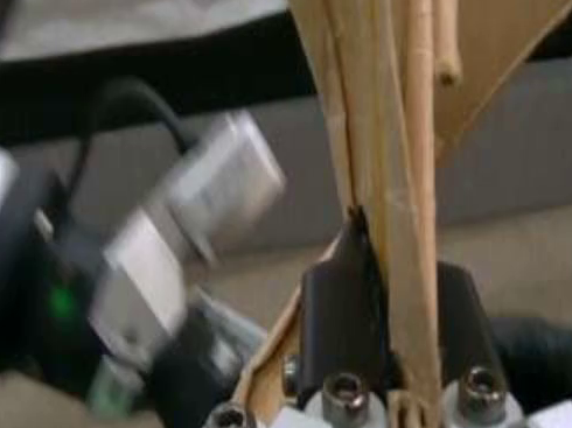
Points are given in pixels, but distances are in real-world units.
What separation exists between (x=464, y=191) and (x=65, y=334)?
2.455 feet

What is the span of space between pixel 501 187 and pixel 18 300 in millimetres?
799

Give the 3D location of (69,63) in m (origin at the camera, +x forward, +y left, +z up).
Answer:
(0.659, 0.241, 0.125)

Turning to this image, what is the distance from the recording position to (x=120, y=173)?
75.0cm

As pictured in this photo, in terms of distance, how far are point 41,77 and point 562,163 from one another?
0.749 m

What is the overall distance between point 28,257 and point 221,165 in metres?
0.072

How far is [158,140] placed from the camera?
0.738 metres

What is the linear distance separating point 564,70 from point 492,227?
20.5cm

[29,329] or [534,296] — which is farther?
[534,296]

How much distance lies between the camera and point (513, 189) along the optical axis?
0.876 m

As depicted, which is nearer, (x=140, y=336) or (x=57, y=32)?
(x=140, y=336)

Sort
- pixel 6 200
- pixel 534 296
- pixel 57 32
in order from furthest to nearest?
pixel 534 296, pixel 57 32, pixel 6 200

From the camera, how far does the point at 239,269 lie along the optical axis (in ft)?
2.725

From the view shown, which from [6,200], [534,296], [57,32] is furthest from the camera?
[534,296]

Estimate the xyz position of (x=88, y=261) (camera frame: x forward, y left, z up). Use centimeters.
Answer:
(20.3, 6.9, -1.3)

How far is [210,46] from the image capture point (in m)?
0.700

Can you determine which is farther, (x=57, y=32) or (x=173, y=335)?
(x=57, y=32)

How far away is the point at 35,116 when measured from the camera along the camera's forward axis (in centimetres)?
68.4

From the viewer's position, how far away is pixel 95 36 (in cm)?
62.8

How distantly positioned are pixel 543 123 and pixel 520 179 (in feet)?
0.242

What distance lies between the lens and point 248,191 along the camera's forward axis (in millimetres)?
225

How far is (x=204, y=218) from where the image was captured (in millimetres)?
223

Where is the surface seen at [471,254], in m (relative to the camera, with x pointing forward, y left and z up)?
(0.839, -0.280, -0.047)
